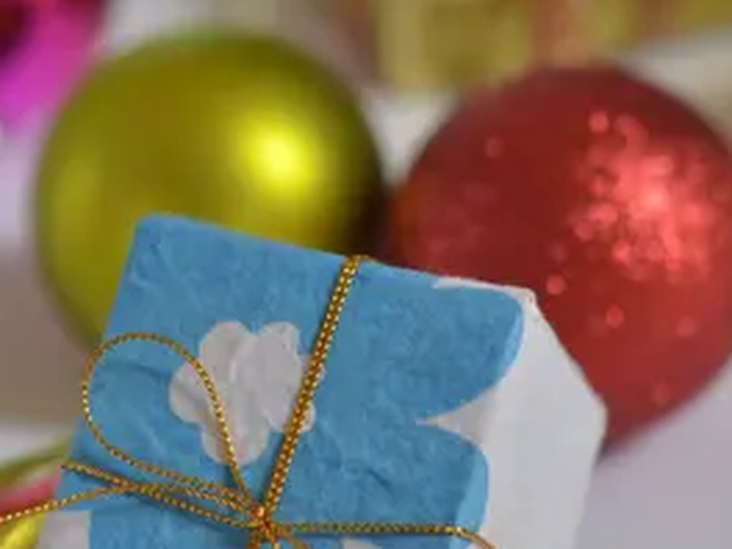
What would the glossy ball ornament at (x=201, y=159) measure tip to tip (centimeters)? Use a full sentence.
The physical length of the glossy ball ornament at (x=201, y=159) comes to roughly 3.7 centimeters.
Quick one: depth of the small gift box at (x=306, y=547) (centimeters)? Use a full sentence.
Seen from the camera, the small gift box at (x=306, y=547) lies at a depth of 26.6 centimeters.
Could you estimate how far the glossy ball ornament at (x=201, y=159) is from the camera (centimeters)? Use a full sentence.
In this image, the depth of the glossy ball ornament at (x=201, y=159) is roughly 33.1 centimeters.
